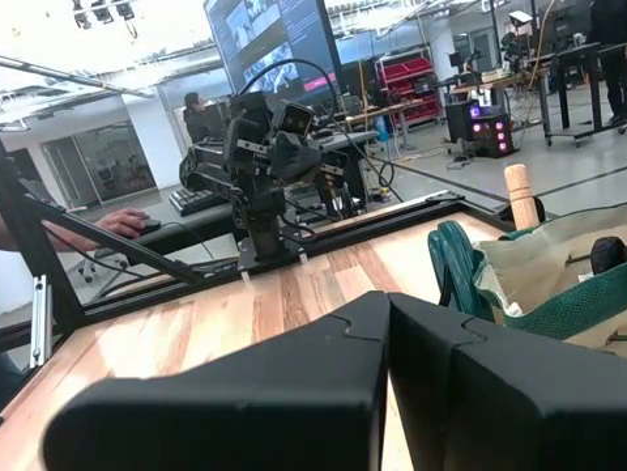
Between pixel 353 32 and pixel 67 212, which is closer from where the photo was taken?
pixel 67 212

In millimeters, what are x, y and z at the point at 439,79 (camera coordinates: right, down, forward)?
(1497, -1848, 4964)

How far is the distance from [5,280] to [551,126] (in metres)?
5.58

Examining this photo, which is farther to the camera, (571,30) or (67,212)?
(571,30)

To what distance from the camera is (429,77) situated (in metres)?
4.92

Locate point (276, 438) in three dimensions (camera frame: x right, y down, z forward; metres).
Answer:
(-0.003, 0.019, 0.041)

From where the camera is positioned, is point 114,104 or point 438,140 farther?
point 438,140

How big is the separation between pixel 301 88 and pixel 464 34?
4568 millimetres

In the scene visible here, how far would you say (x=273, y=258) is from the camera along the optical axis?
76.4cm

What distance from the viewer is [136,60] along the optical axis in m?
4.56

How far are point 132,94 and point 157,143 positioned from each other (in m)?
0.54

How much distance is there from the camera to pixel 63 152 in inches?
181.39

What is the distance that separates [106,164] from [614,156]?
489.7 cm

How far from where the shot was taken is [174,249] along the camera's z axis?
1.05 meters

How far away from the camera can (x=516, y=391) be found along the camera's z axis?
0.152 ft

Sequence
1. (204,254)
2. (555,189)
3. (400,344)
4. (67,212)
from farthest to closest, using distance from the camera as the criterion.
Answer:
1. (555,189)
2. (204,254)
3. (67,212)
4. (400,344)

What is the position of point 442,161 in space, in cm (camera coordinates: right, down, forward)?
(150.2, -85.9, 488.2)

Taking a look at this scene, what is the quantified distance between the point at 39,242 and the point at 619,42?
4793mm

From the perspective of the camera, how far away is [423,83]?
493.1cm

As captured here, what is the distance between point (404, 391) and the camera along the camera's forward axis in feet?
0.28

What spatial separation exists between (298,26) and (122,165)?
425.9cm

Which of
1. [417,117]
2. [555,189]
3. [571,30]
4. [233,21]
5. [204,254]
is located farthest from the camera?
[417,117]

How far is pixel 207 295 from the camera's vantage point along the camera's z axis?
73.9 cm
